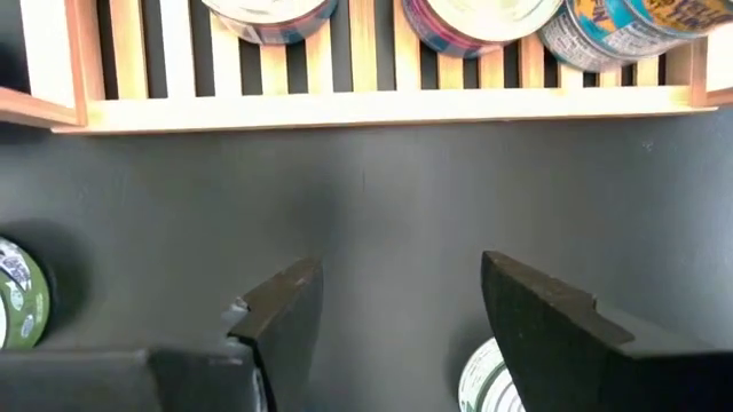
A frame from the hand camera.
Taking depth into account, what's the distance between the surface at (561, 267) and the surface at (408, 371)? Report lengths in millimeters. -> 127 millimeters
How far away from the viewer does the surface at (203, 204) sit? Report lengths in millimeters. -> 229 millimeters
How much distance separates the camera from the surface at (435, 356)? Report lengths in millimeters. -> 249 millimeters
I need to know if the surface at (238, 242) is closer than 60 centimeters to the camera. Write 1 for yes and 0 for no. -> 1
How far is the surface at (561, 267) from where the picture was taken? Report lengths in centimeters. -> 25.2 centimeters
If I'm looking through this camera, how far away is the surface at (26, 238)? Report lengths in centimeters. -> 22.1 centimeters
